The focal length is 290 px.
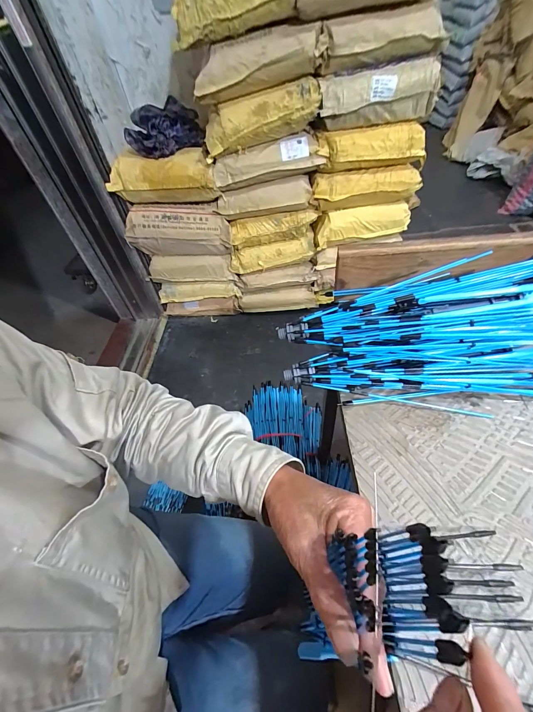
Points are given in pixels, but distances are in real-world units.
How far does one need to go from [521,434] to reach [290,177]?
1.156 metres

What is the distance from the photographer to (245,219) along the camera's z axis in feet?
4.093

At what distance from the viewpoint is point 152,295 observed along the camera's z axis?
4.812 feet

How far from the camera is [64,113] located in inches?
37.34

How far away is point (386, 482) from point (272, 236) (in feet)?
3.980

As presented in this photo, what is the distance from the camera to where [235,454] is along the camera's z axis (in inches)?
10.20

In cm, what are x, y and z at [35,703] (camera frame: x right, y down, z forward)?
(-11.5, 17.3, 14.3)

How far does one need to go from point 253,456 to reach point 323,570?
0.326 feet

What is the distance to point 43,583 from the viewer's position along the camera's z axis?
0.171 metres

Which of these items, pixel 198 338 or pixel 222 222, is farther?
pixel 198 338

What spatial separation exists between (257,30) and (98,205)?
79.2 cm

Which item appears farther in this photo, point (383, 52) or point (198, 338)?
point (198, 338)

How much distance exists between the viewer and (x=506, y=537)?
0.248 meters

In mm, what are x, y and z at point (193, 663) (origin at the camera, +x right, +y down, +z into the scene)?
(-94, 396, 369)

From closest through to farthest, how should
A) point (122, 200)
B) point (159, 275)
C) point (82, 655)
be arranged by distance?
point (82, 655) < point (122, 200) < point (159, 275)

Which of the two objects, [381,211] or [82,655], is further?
[381,211]

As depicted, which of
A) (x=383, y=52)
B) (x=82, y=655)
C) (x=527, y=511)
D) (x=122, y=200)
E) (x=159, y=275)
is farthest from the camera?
(x=159, y=275)

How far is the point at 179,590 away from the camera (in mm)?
405

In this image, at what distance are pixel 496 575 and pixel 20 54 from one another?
1.507 metres

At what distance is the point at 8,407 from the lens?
0.174 meters

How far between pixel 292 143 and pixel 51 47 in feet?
2.512

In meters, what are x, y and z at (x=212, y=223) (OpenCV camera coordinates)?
(-0.232, -0.571, 1.238)

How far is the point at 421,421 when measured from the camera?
321 mm
